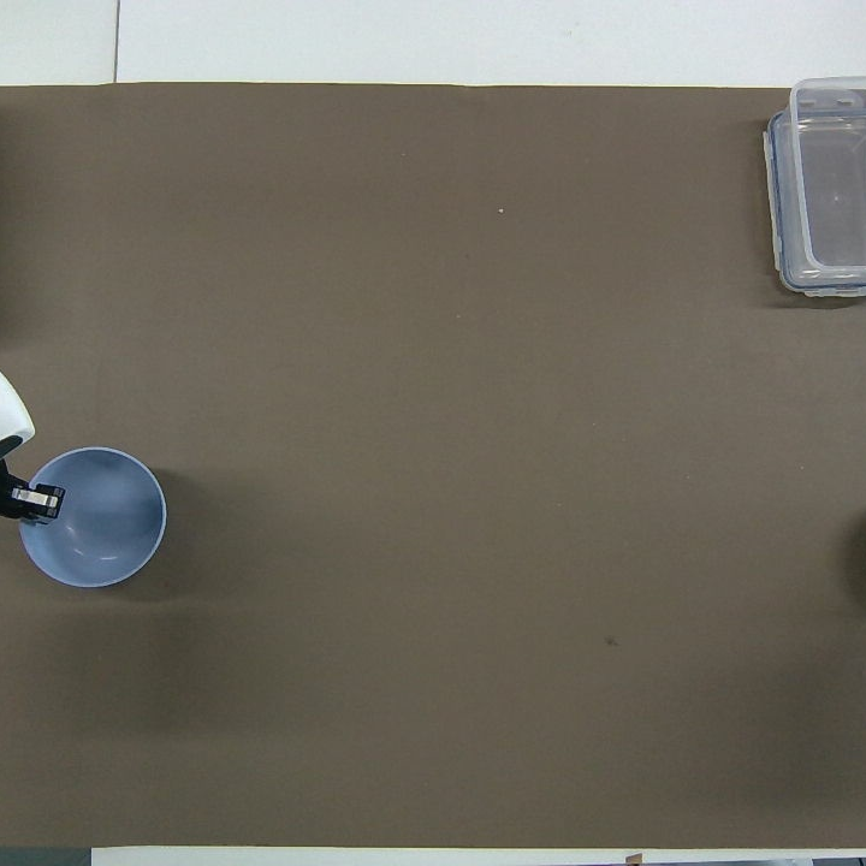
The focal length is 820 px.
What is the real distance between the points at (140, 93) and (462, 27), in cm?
36.0
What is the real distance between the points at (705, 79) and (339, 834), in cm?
87.7
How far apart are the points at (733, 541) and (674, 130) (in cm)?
44.4
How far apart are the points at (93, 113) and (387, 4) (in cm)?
34.4
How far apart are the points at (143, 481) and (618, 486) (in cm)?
48.7
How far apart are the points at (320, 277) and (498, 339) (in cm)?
20.2
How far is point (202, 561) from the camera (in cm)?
84.5
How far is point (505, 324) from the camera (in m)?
0.873
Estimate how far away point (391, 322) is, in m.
0.876
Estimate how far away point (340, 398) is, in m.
0.862
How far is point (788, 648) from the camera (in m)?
0.836
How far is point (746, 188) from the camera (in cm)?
88.8
